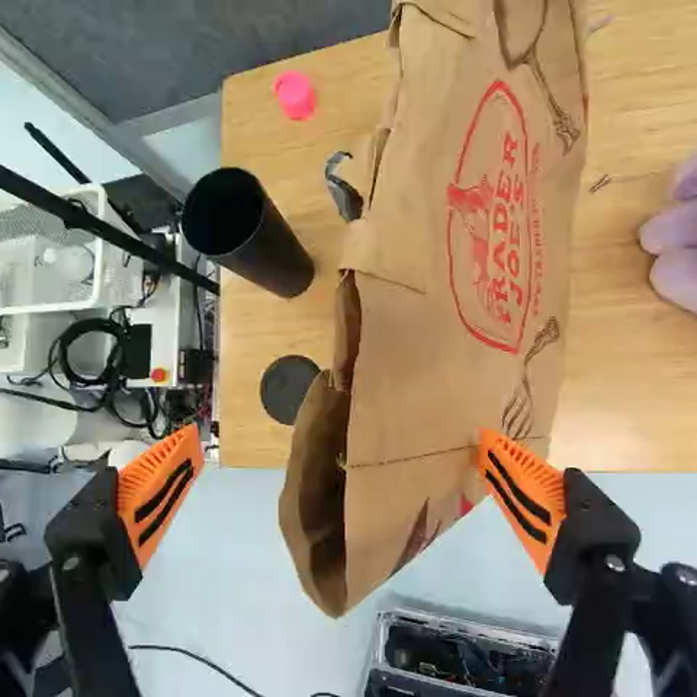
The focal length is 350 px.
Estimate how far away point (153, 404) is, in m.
0.82
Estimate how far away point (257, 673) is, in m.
1.15
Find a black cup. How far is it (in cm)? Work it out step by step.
Pixel: (233, 224)
Edge pixels: (201, 179), (280, 295)
Size in pixels = √((280 - 201)² + (295 - 179)²) = 140 px
Actual size ≈ 15.1 cm
Depth = focal length × actual size / size in pixels = 350 × 15.1 / 140 = 37.8 cm
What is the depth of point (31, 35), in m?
0.49
